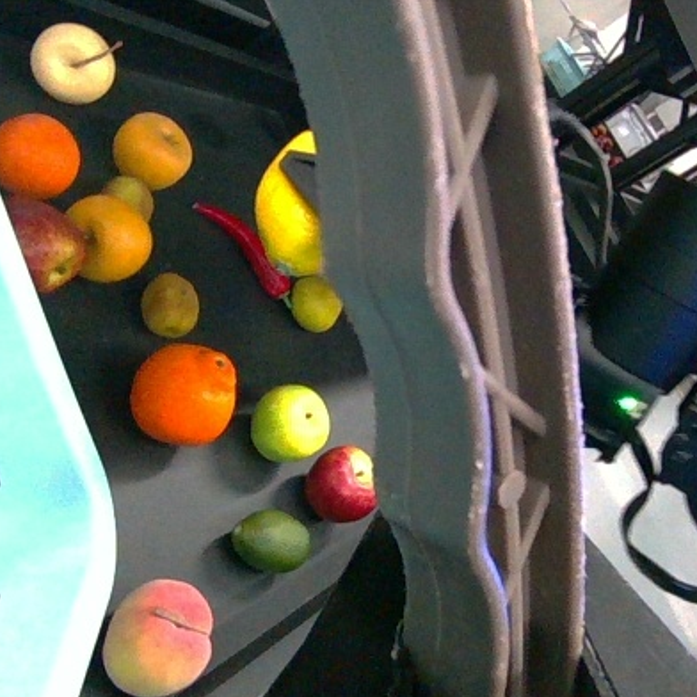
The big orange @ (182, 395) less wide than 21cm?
yes

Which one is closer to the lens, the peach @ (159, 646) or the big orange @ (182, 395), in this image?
the peach

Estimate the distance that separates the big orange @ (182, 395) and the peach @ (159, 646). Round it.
0.20m

